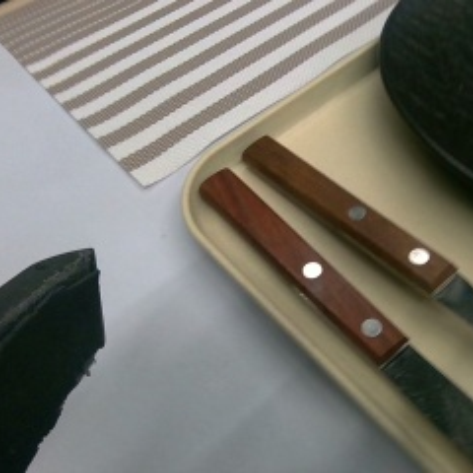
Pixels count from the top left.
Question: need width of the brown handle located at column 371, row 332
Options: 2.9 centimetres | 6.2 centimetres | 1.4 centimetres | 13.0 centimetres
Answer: 1.4 centimetres

